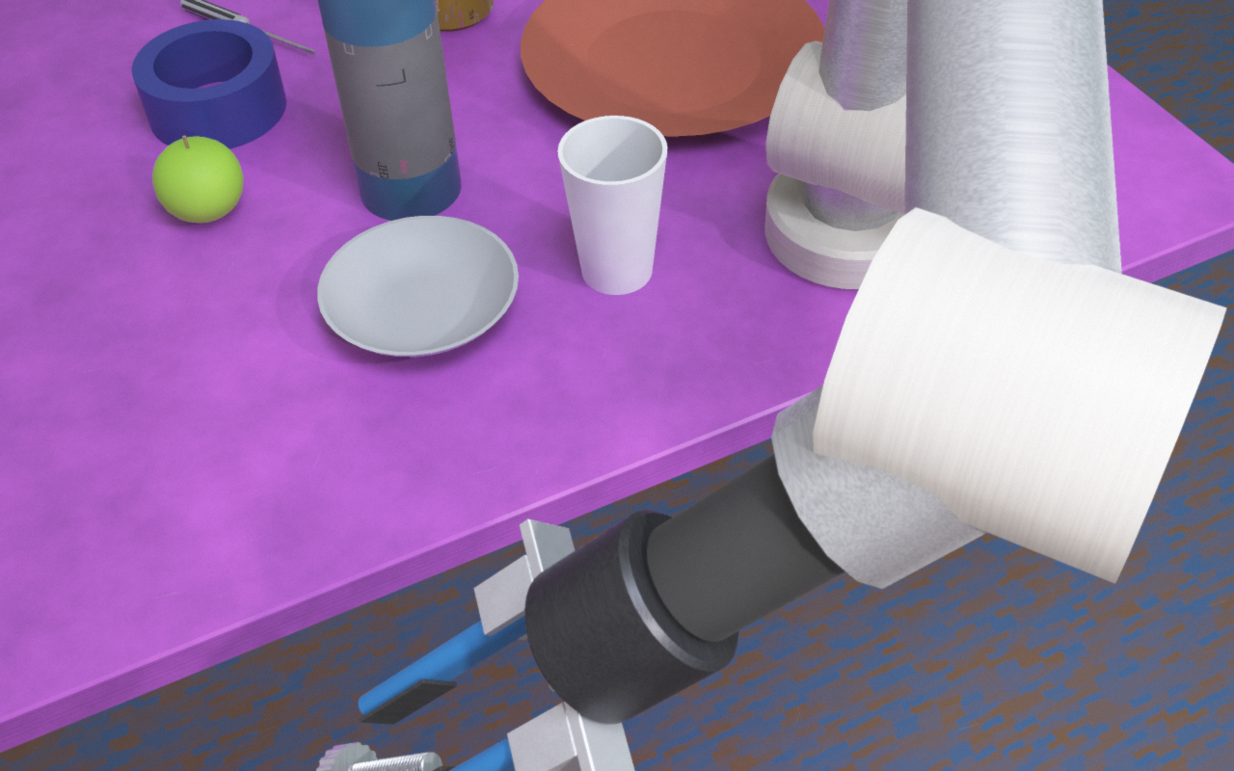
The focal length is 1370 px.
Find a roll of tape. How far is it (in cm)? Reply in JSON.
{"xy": [205, 64], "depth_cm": 110.5}
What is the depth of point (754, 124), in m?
1.063
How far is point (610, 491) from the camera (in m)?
0.849
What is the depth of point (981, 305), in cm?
39.7
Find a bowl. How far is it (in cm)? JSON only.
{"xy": [417, 285], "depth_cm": 94.7}
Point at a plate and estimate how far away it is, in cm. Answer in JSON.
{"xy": [666, 59], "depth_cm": 111.7}
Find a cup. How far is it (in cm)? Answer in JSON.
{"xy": [614, 207], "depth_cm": 87.1}
